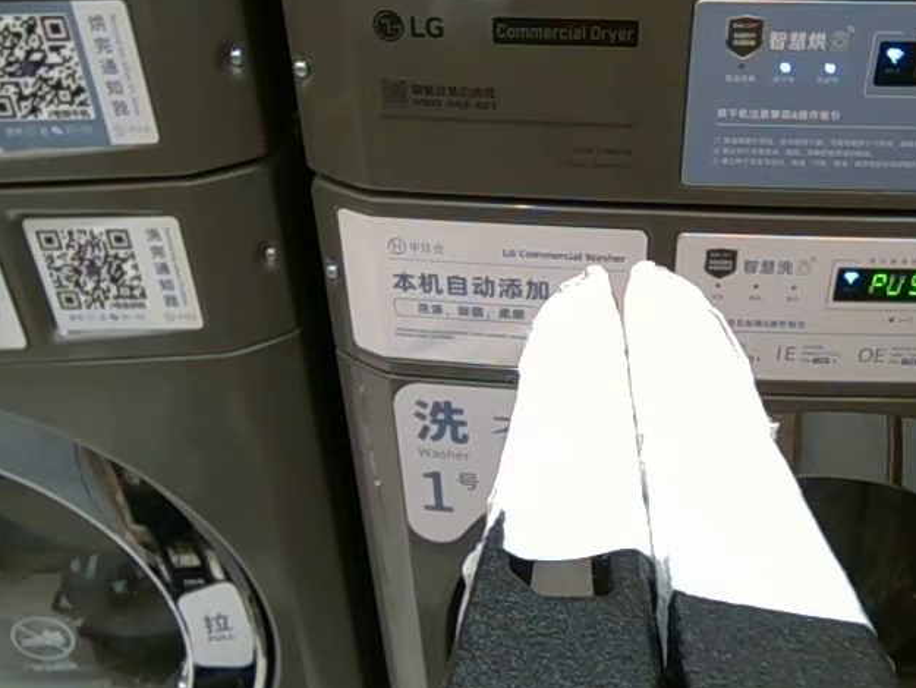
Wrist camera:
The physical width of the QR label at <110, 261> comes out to 9.5 cm.
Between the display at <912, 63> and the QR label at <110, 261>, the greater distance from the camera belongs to the QR label.
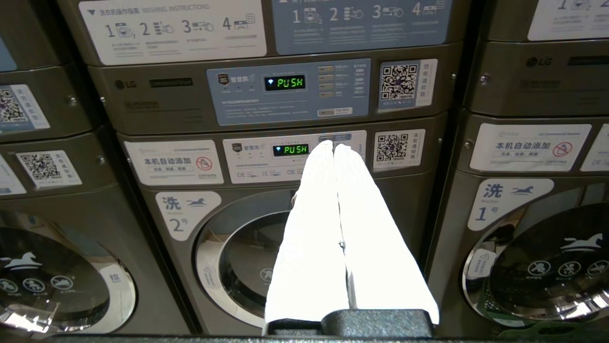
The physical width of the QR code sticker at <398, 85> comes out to 6.2 cm.
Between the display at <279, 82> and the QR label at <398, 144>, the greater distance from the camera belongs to the QR label.
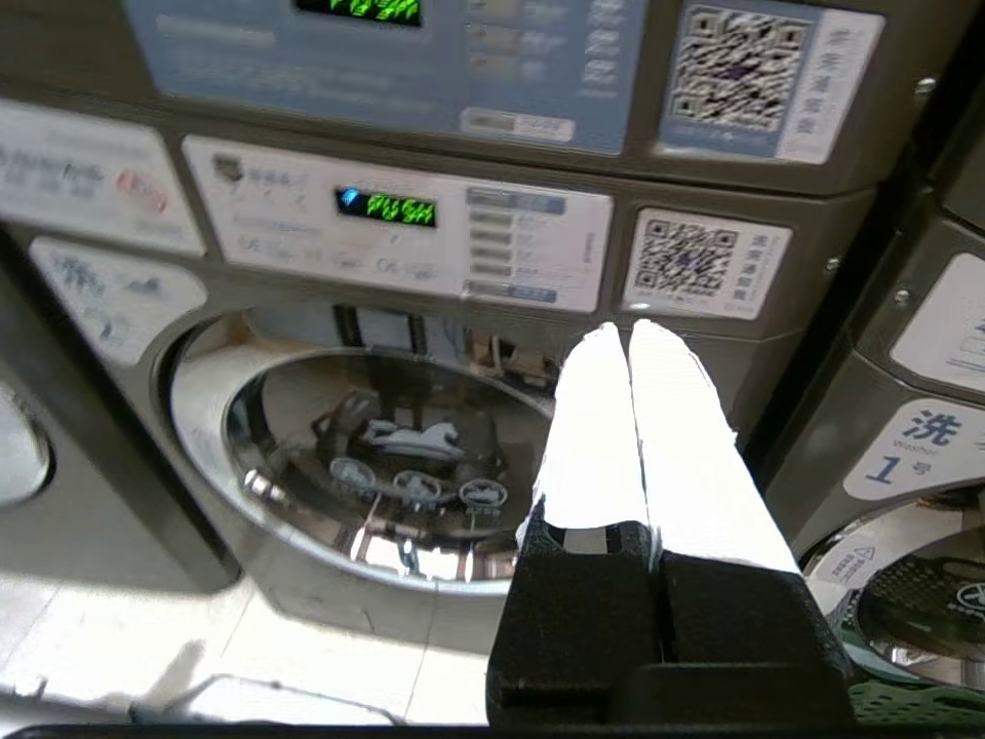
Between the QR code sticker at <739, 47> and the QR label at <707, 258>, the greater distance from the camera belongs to the QR label.
